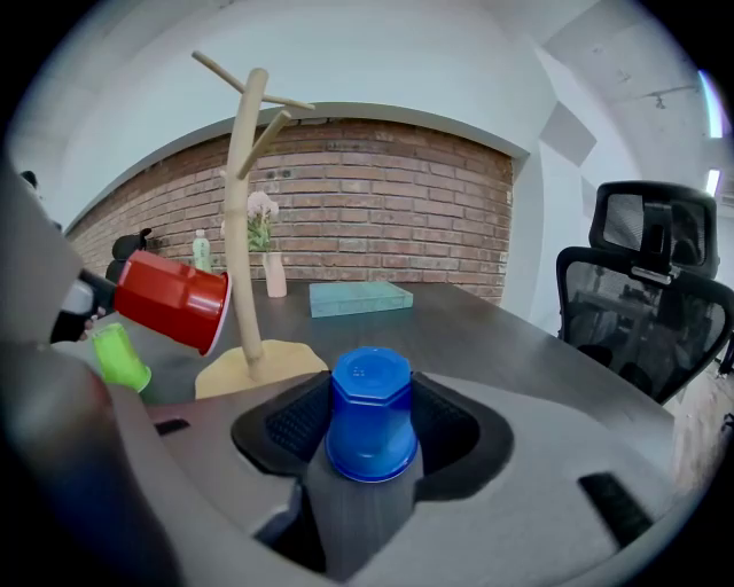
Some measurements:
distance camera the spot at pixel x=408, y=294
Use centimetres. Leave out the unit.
44.0
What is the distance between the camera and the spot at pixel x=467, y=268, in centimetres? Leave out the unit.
74.2
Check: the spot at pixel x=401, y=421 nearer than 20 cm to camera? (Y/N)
Y
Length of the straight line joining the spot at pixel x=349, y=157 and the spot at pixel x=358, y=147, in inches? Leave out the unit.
2.4
